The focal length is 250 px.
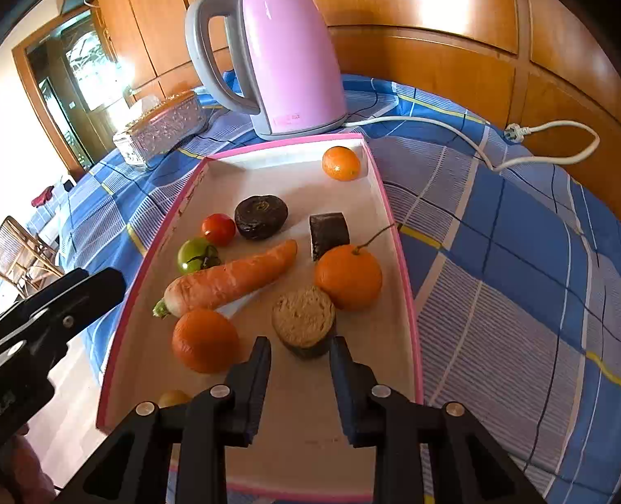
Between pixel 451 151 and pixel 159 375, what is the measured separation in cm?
35.1

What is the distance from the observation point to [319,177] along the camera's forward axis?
244 millimetres

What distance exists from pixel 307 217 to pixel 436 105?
33.2 centimetres

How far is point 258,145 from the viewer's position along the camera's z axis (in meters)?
0.260

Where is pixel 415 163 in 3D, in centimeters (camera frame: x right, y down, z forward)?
(11.5, -9.9, 24.8)

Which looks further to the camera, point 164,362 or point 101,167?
point 101,167

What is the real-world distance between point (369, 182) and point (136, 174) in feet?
1.406

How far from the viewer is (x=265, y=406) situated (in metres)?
0.119

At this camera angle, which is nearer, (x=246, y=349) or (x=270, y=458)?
(x=270, y=458)

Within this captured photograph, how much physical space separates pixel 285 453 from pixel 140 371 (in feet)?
0.381

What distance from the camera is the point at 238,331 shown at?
0.497 ft

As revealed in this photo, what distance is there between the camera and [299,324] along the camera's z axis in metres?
0.123

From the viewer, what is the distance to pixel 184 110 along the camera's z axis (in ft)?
1.254

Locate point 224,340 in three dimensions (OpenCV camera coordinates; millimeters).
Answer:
(-46, 47, 123)

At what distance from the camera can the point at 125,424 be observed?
0.152 ft

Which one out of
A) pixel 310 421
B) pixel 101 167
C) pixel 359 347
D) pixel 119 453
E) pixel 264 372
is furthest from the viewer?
pixel 101 167

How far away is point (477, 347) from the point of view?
0.127 meters

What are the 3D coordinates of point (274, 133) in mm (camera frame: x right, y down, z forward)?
(-46, -160, 309)

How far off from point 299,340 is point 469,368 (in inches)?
4.22

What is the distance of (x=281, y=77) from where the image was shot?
0.810 ft

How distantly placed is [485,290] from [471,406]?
86 mm

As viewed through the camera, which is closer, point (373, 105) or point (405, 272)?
point (405, 272)

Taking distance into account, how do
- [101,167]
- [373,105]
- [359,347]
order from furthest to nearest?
[101,167] → [373,105] → [359,347]
